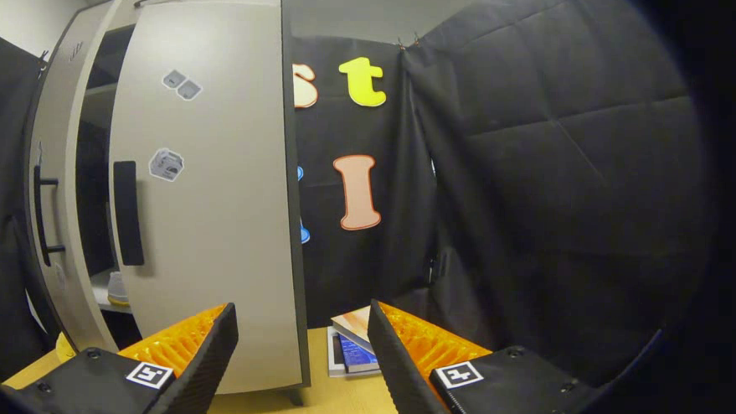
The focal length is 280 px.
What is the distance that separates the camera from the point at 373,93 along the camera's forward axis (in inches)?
41.78

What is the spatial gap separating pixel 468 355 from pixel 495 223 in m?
0.813

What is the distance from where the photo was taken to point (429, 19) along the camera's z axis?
3.163 feet

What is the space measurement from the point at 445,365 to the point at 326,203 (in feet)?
3.063

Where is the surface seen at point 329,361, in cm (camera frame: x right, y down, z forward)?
(-7.7, 48.3, 62.2)

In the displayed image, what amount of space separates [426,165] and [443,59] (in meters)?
0.495

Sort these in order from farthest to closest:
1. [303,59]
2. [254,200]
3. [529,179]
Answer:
[303,59] → [529,179] → [254,200]

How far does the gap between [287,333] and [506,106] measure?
2.725 ft

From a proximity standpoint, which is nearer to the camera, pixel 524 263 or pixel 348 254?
pixel 524 263

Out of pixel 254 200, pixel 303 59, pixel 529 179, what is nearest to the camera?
pixel 254 200

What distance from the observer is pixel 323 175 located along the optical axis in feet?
3.245

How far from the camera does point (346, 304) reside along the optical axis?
1.042 m

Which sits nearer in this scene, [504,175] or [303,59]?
[504,175]

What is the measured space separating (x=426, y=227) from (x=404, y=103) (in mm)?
607

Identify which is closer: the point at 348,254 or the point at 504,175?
the point at 504,175

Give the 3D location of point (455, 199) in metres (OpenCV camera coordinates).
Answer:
(0.331, -0.030, 0.978)

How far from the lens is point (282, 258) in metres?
0.357

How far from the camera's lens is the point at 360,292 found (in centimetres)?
105.9

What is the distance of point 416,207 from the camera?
109.1 cm

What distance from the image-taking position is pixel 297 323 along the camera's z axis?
0.386 metres

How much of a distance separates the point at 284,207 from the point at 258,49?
0.892 ft

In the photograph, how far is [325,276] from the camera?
1.005 metres

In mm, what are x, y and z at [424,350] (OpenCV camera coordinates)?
(28, 68, 98)
